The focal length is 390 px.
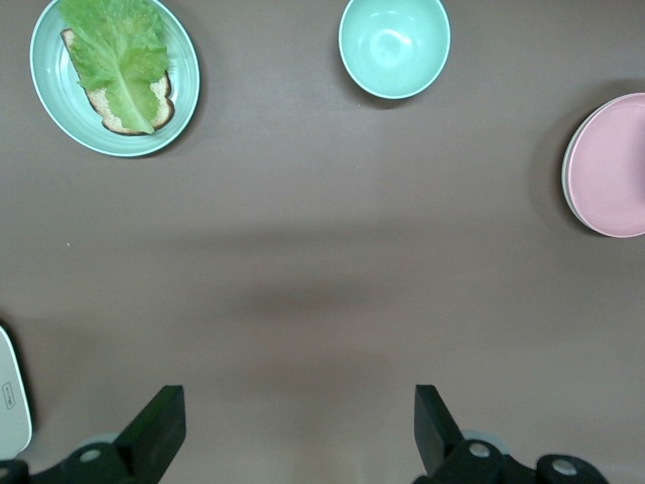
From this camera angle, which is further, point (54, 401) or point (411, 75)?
point (54, 401)

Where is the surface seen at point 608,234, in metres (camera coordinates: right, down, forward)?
(0.410, -0.017, 0.562)

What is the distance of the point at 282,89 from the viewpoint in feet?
1.696

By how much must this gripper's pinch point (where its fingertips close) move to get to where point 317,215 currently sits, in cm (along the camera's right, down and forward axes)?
(-0.1, -10.6, 39.2)

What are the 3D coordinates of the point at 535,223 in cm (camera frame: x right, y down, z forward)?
(31.4, -3.4, 58.1)

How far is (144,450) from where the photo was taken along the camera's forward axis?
0.118 m

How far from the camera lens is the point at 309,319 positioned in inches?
23.26

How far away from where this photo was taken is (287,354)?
60.2cm

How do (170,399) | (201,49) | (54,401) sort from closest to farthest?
(170,399) → (201,49) → (54,401)

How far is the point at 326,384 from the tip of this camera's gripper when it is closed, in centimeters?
48.0

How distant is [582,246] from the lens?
594 millimetres

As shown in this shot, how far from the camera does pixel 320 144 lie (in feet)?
1.757

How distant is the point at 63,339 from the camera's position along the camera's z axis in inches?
22.63

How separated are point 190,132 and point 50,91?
0.567 feet

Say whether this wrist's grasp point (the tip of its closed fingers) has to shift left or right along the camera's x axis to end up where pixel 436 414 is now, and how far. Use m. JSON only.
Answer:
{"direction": "right", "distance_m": 0.046}

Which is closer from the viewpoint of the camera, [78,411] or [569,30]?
[569,30]

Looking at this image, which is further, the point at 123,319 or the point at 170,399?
the point at 123,319

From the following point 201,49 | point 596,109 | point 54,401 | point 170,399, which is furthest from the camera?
point 54,401

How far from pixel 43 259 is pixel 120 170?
171 millimetres

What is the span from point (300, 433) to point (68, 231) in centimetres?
46.6

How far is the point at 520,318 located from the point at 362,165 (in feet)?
1.144

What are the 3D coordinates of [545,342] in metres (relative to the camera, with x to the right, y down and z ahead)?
(0.356, 0.155, 0.626)

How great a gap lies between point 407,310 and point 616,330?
1.152 ft

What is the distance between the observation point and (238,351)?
1.954ft

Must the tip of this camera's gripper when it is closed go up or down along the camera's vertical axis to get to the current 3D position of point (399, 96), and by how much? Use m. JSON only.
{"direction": "up", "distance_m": 0.246}

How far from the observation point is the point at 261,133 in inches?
20.76

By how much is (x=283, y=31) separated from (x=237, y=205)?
235 millimetres
